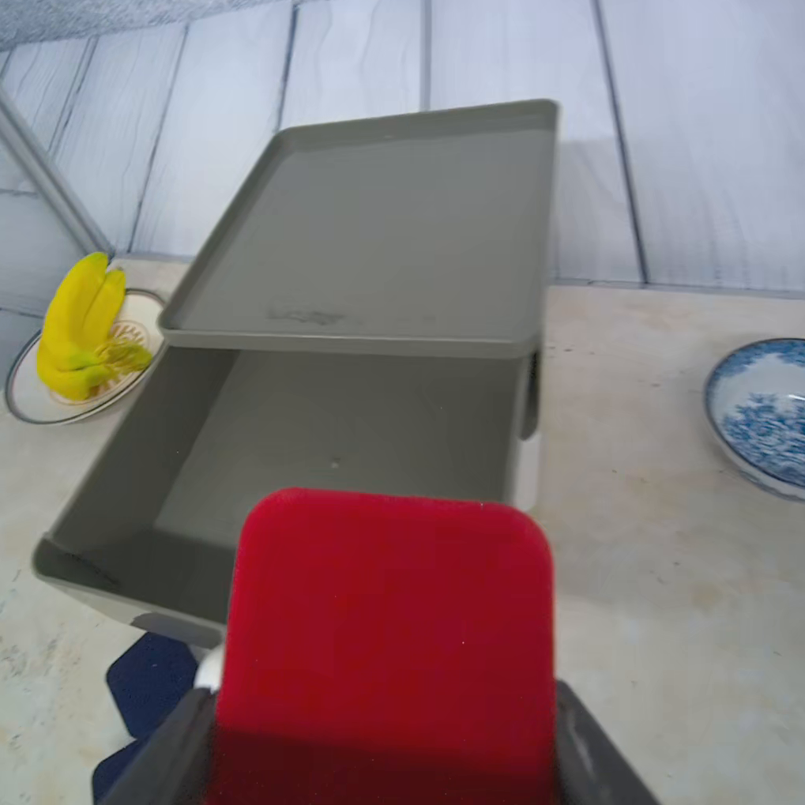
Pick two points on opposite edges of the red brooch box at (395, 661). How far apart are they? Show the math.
True span ≈ 4.8 cm
Edge pixels: (226, 661), (554, 661)
Span in pixels = 554 - 226 = 328 px
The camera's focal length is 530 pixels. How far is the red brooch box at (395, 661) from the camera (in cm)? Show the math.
Depth = focal length * true span / span in pixels = 530 * 4.8 / 328 = 7.8 cm
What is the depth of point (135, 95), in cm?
58.6
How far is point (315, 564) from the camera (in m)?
0.08
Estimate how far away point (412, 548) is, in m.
0.08
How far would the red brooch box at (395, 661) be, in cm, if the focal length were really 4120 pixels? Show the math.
Depth = focal length * true span / span in pixels = 4120 * 4.8 / 328 = 60.3 cm
